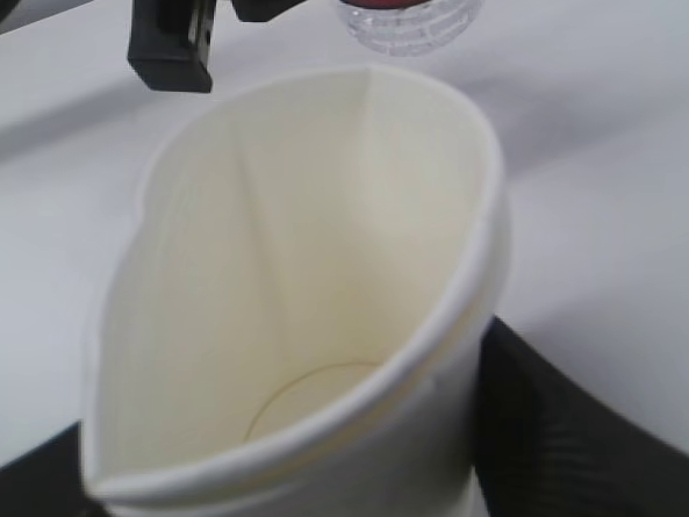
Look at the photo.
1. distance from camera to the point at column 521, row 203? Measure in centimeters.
25.1
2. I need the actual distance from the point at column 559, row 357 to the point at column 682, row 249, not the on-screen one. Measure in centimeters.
6.8
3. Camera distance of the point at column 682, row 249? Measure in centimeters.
21.4
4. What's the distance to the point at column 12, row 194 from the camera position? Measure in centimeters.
36.8
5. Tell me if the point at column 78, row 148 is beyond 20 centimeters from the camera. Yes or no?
yes
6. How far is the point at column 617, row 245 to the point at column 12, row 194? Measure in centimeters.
35.2
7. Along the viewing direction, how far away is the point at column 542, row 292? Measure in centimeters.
21.5
